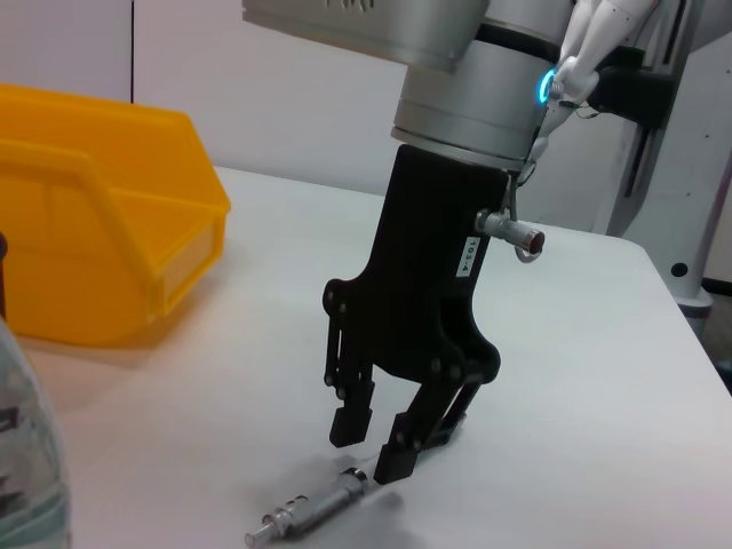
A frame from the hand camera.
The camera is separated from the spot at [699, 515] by 35.0 centimeters.
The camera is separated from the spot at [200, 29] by 77.8 centimeters.
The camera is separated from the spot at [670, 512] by 34.8 centimeters.
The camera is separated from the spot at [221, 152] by 83.2 centimeters.
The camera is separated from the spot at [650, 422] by 42.2 centimeters.
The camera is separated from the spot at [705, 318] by 193.5 centimeters.
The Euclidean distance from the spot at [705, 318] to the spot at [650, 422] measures 170.0 centimeters.
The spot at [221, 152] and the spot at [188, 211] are 35.6 centimeters apart.
